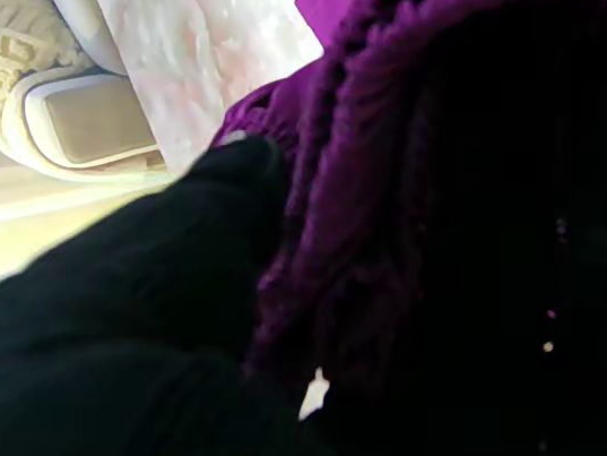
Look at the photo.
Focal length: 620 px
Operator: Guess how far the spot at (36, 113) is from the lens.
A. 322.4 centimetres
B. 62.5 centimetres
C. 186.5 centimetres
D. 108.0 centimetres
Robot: B. 62.5 centimetres
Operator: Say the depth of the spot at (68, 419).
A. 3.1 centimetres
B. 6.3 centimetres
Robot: B. 6.3 centimetres
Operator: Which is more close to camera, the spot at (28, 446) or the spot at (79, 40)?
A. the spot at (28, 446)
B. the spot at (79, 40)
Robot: A. the spot at (28, 446)
